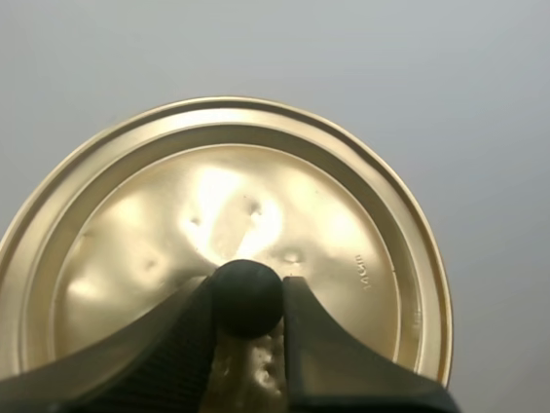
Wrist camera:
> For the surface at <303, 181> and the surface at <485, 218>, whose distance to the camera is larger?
The surface at <485, 218>
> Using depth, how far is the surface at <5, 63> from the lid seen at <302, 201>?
Roughly 34.5 cm
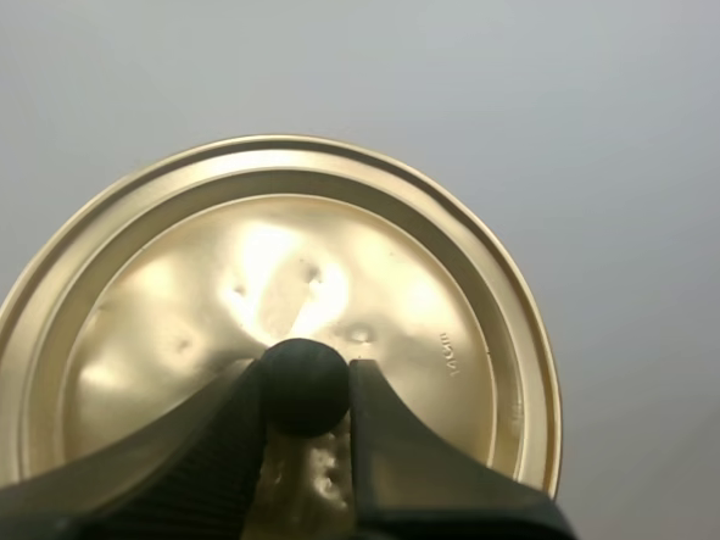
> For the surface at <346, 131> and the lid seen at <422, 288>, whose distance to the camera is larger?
The surface at <346, 131>
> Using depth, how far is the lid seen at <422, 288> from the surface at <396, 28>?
Roughly 28.5 cm
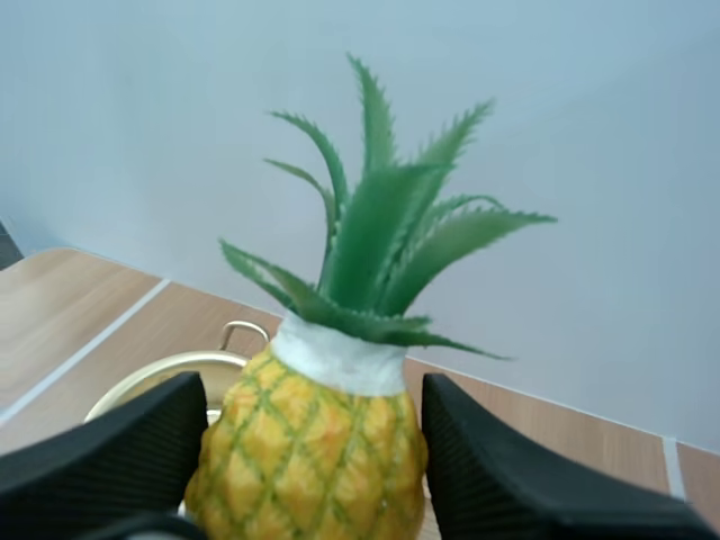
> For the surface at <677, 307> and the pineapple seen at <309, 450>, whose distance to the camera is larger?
The surface at <677, 307>
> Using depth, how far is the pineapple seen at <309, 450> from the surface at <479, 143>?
Roughly 28.2 cm
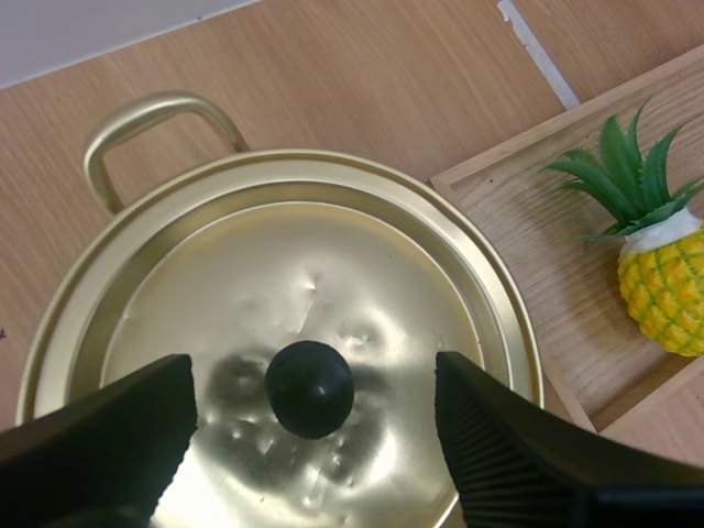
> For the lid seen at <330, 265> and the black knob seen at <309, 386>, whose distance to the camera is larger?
The lid
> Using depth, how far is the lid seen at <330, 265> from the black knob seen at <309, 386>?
Roughly 5.1 cm
